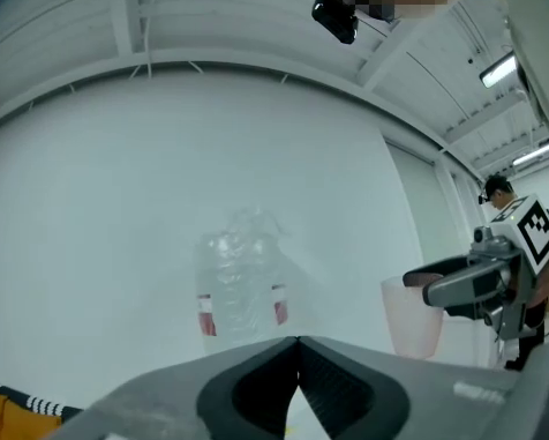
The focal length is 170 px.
What's the z-distance of the point at (x=265, y=194) from the camera in millimetres?
894 mm

What's the z-distance of the point at (x=150, y=355) from the camera in millimetres?
521 mm

What's the z-distance of the point at (x=192, y=276) from the camera in millimetres?
678 mm

What's the z-distance of the point at (x=165, y=268) from the camera in millimetres?
665 mm

